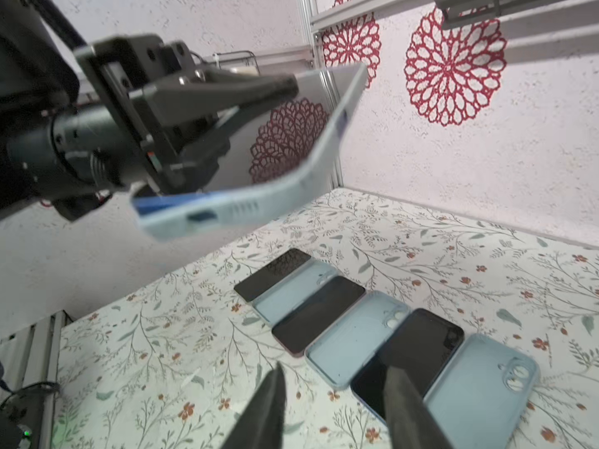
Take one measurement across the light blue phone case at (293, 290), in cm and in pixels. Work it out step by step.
True size ≈ 15.1 cm
Edge pixels: (260, 315), (328, 264)
Apparent size = √((328 − 260)² + (315 − 264)²) = 85 px
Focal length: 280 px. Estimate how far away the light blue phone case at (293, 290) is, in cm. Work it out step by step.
Depth = focal length × true size / apparent size = 280 × 15.1 / 85 = 49.7 cm
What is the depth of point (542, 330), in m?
0.347
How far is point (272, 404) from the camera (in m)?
0.082
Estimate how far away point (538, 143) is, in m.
0.498
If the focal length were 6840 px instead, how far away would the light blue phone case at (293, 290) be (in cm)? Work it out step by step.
Depth = focal length × true size / apparent size = 6840 × 15.1 / 85 = 1215.1 cm
